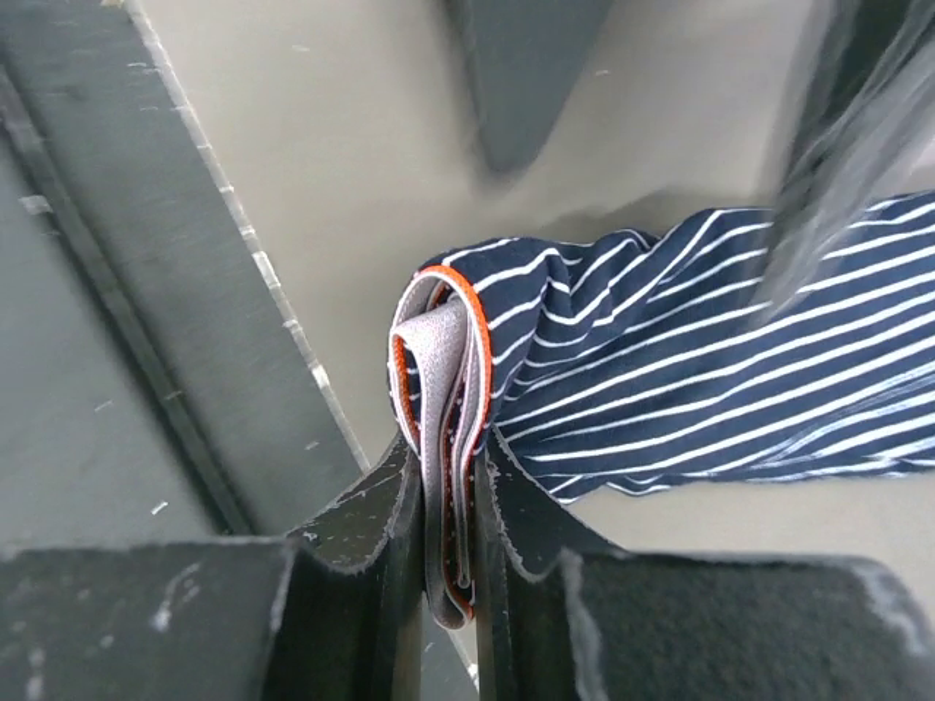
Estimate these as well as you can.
aligned with the striped underwear within 0.7 inches? -> no
Going 1 inch along the direction the fingers point: short of the striped underwear still? -> no
